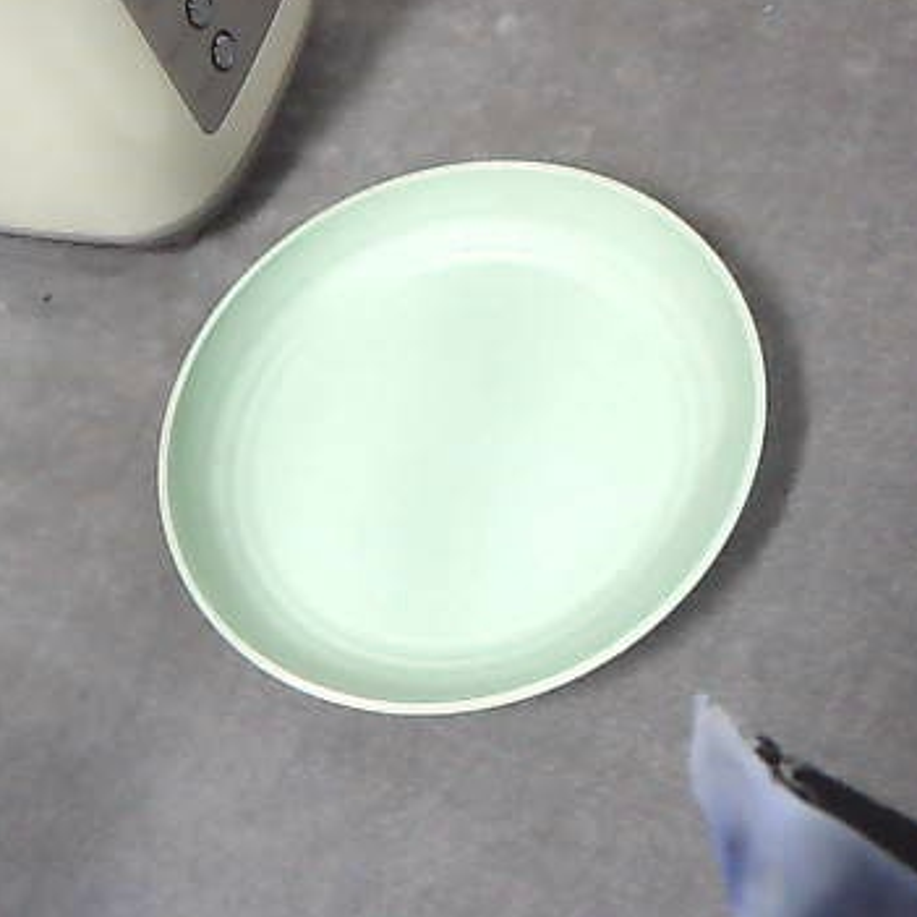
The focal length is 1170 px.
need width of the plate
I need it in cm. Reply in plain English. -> Something like 19.7 centimetres.
